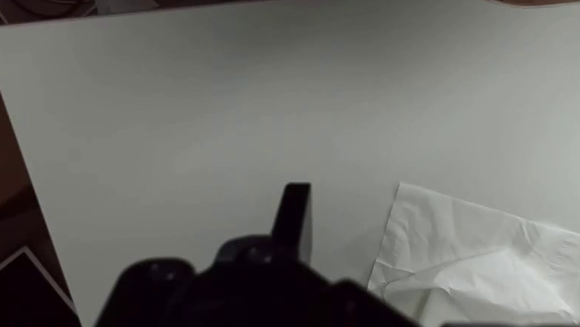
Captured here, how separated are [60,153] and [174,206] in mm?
140

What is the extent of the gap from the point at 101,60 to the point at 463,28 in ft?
1.224

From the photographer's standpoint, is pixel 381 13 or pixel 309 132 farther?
pixel 309 132

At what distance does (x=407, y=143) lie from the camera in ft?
1.806

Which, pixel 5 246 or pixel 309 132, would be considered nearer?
pixel 309 132

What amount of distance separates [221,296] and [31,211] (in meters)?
1.603

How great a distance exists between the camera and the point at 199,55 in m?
0.572

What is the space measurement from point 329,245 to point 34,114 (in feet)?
1.171

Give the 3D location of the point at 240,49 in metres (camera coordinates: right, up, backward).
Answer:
(-0.049, 0.115, -0.558)

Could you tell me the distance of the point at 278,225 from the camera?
0.442 feet

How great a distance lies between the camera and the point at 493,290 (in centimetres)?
55.4

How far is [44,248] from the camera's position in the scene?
1563 millimetres

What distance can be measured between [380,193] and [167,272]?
0.482 meters

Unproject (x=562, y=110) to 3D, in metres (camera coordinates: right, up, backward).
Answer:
(0.262, 0.051, -0.500)

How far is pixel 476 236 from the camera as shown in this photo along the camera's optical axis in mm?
567

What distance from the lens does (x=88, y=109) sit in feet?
2.055

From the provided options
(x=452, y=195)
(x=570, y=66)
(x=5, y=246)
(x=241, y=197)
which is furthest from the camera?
(x=5, y=246)

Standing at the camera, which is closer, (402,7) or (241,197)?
(402,7)

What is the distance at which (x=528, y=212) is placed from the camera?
546 millimetres

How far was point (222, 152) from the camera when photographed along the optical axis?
1.987ft

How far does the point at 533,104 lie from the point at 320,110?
21.1 centimetres

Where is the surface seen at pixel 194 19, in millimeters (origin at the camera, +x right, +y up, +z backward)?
(-94, 144, -559)

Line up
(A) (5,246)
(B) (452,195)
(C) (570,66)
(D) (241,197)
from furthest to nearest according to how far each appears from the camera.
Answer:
1. (A) (5,246)
2. (D) (241,197)
3. (B) (452,195)
4. (C) (570,66)
